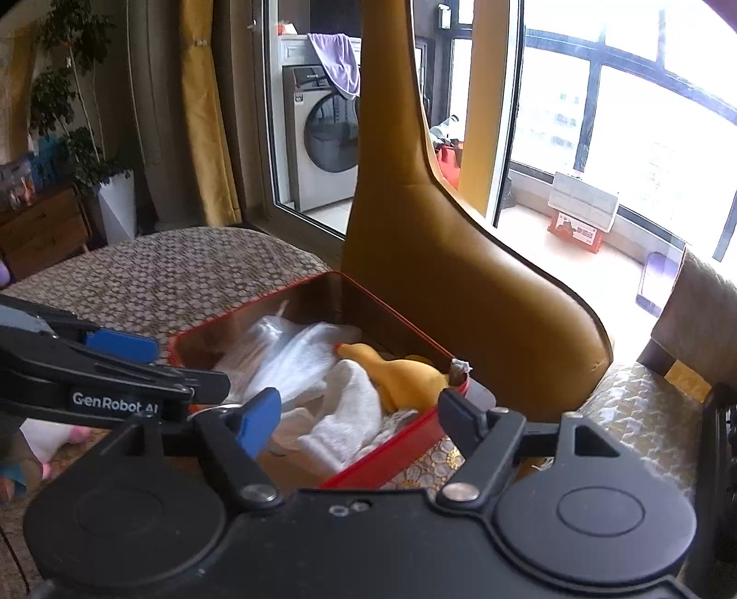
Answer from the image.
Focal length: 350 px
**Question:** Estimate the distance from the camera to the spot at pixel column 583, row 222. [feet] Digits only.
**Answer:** 5.0

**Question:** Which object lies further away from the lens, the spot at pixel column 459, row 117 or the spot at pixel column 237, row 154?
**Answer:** spot at pixel column 459, row 117

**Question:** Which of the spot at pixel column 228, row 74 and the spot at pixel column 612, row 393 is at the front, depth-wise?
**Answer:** spot at pixel column 612, row 393

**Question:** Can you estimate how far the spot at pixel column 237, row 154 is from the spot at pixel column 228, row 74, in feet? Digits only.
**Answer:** 1.3

